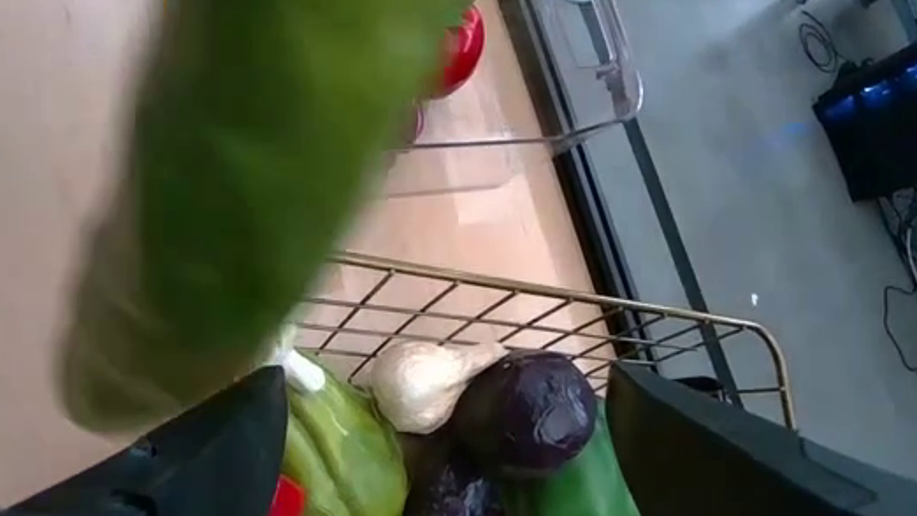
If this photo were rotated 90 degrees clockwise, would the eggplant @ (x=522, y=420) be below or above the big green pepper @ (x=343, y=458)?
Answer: below
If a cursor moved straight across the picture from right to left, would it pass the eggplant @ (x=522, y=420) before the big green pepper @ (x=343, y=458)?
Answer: yes
